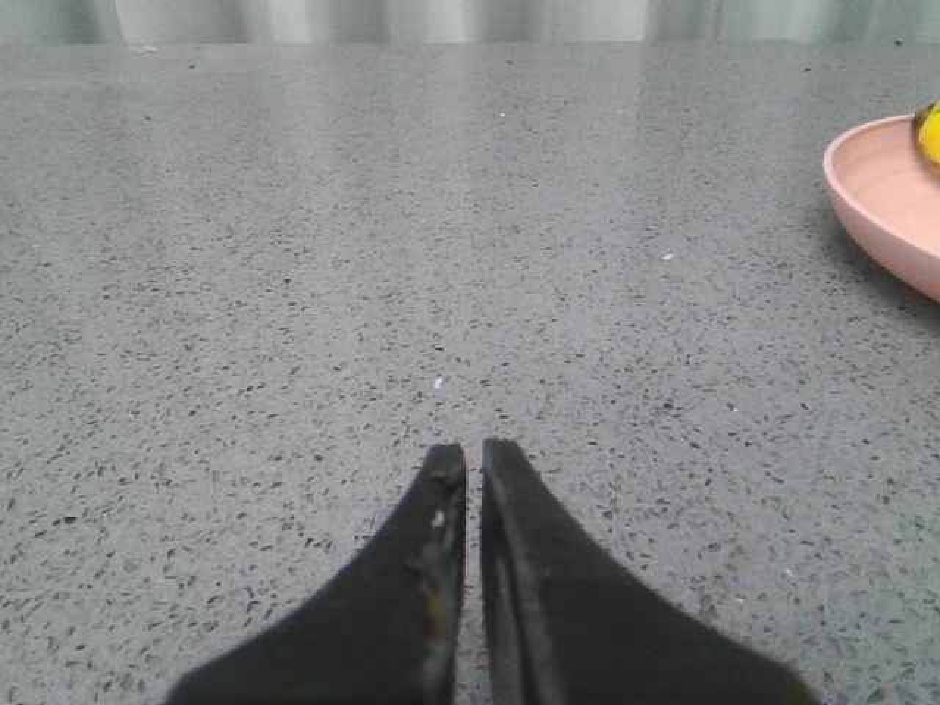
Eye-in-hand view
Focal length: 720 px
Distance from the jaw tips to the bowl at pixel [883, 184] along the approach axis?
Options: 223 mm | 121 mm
223 mm
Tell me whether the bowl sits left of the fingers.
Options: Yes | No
No
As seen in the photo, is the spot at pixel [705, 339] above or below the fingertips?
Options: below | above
above
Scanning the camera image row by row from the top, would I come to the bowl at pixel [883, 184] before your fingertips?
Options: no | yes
yes
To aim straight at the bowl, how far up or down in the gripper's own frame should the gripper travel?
up by 16 mm
